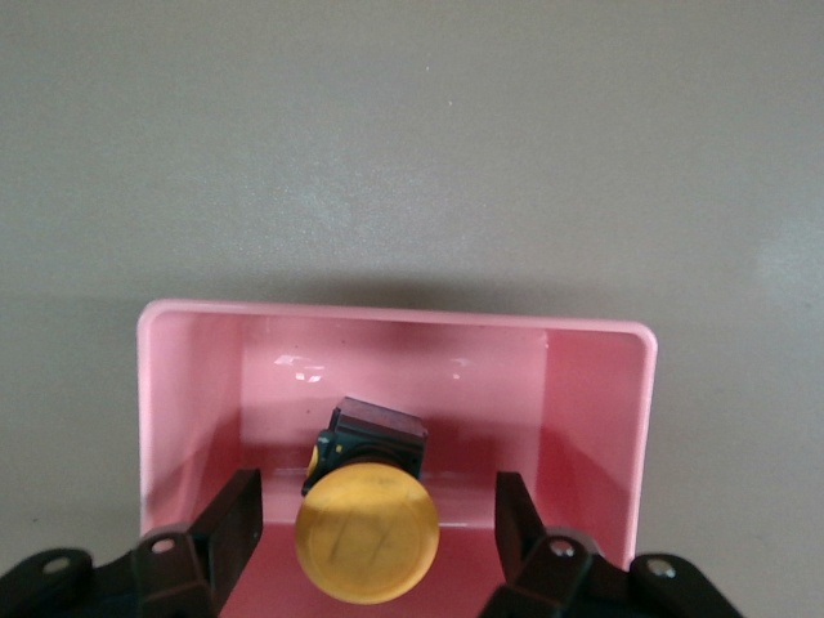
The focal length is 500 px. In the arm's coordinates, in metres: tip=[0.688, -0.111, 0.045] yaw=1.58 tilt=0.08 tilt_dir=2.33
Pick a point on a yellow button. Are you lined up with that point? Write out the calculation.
Yellow button: pixel (367, 531)
Where the gripper would land: (382, 492)
Offset right in the picture ≈ -0.004 m
Offset up in the picture ≈ 0.004 m
Picture right, in the arm's axes = (cos(yaw), sin(yaw)) = (cos(1.58), sin(1.58)) = (-0.009, 1.000)
Picture up, in the arm's axes = (-sin(yaw), cos(yaw)) = (-1.000, -0.009)
Move = offset right × picture right + offset up × picture up = -0.004 × (-0.009, 1.000) + 0.004 × (-1.000, -0.009) = (-0.004, -0.004) m
New position = tip + move = (0.688, -0.111) + (-0.004, -0.004) = (0.684, -0.115) m
Distance to move = √((-0.004)² + (-0.004)²) = 0.006 m
Lined up (within 0.02 m)? 0.006 < 0.02, so yes
